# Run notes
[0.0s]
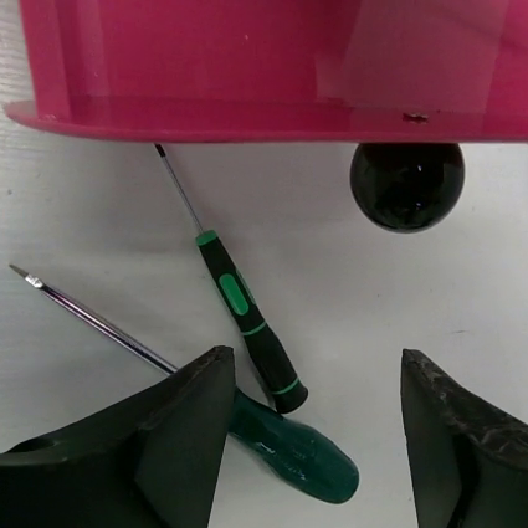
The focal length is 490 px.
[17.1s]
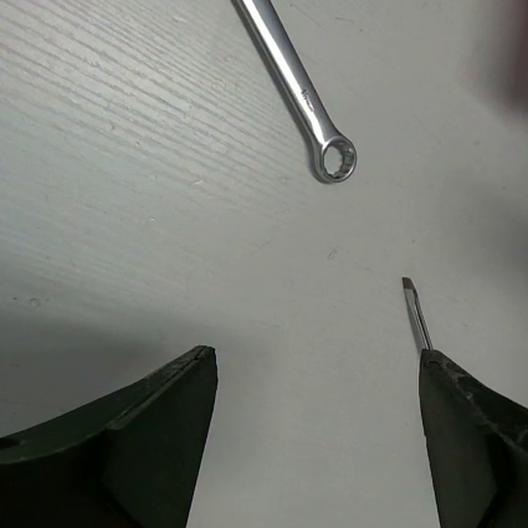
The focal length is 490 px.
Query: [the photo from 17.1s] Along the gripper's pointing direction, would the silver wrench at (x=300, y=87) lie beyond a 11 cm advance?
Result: yes
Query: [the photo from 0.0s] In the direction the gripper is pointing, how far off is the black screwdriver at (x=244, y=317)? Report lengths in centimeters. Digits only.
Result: 5.8
